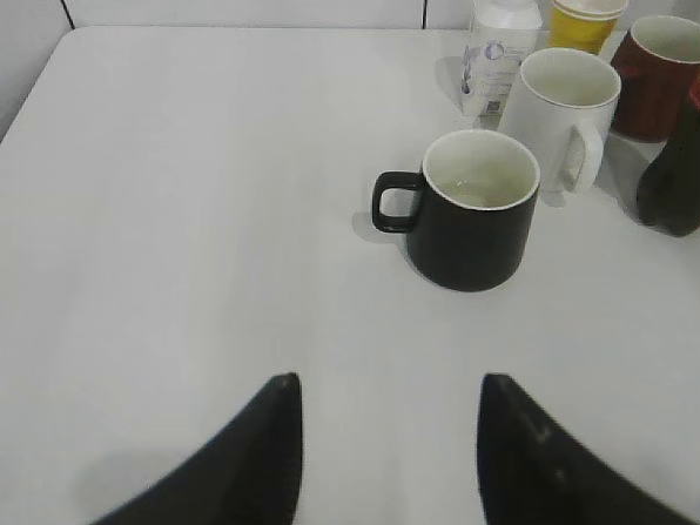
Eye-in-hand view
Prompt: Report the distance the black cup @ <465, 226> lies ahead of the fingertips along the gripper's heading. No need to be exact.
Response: Approx. 10 inches

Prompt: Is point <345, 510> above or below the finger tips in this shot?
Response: Below

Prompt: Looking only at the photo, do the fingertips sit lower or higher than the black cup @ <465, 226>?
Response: Lower

